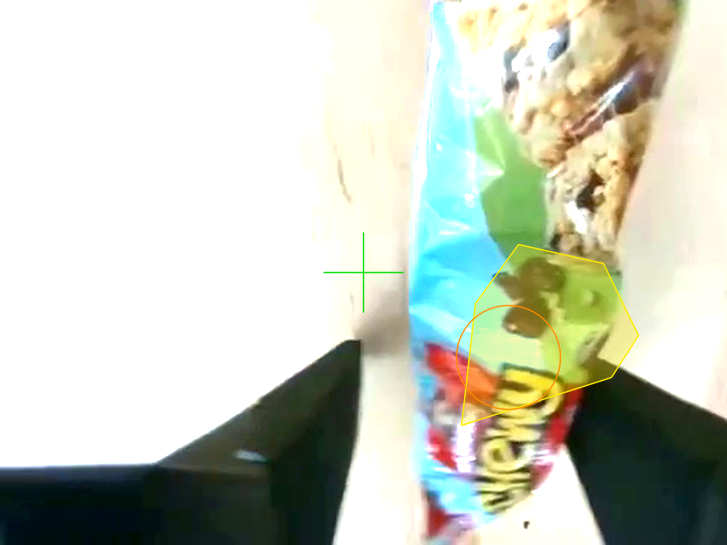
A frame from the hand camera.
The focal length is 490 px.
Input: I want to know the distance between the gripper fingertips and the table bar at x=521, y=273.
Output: 3.9 centimeters
